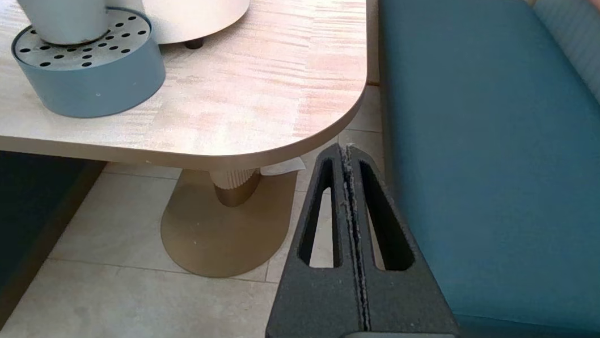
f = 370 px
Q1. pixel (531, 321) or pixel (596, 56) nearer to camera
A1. Pixel (531, 321).

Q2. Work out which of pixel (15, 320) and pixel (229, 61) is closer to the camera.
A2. Pixel (229, 61).

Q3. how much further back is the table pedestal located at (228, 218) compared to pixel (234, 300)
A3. 15.2 cm.

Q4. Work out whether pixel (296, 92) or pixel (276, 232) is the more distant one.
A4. Pixel (276, 232).

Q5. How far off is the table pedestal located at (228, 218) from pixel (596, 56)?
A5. 108.0 cm.

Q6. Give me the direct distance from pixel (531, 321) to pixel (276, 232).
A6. 69.6 cm.

